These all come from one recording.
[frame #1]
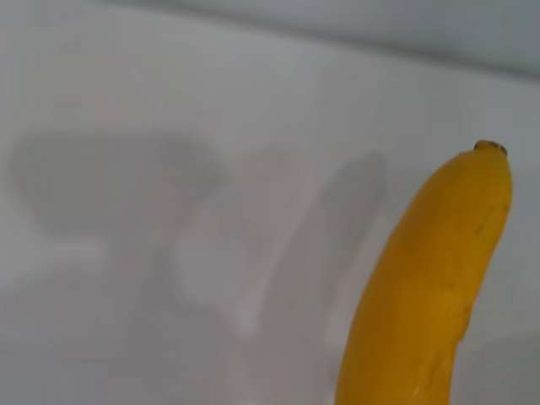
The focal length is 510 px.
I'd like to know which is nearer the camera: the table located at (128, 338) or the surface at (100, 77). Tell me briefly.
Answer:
The table located at (128, 338) is in front.
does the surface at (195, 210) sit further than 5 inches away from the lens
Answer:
yes
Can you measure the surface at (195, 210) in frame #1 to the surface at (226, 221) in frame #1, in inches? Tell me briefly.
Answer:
They're about 0.8 inches apart.
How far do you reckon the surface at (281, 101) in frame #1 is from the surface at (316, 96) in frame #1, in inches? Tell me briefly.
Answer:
About 1.1 inches.
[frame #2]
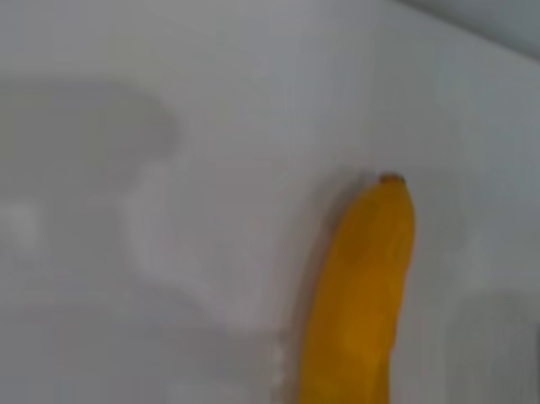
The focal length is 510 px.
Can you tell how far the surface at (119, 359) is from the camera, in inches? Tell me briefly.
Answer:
That's 9.1 inches.
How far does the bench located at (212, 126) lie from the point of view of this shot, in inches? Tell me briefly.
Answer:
Estimated at 10.7 inches.
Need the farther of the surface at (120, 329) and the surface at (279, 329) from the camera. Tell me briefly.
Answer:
the surface at (279, 329)
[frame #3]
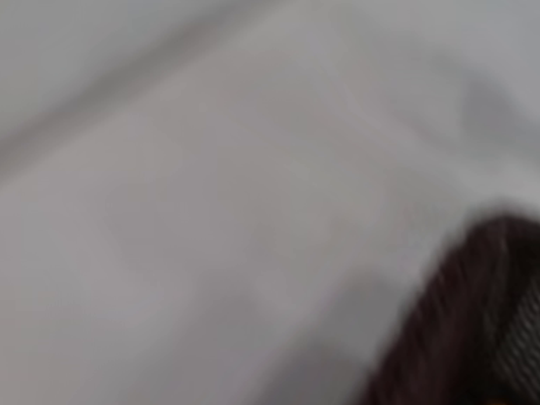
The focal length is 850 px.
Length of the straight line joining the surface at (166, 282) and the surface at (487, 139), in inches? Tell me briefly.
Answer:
That's roughly 11.0 inches.
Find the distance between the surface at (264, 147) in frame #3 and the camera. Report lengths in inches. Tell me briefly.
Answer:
22.6 inches, roughly.
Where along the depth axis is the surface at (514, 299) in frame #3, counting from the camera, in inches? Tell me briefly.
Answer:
I'd estimate 17.5 inches.
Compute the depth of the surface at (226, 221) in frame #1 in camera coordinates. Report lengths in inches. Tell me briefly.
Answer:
Estimated at 13.0 inches.
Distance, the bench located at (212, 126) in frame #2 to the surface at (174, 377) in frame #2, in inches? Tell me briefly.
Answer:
The distance is about 5.0 inches.
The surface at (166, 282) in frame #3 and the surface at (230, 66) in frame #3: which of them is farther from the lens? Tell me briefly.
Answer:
I think the surface at (230, 66) in frame #3.
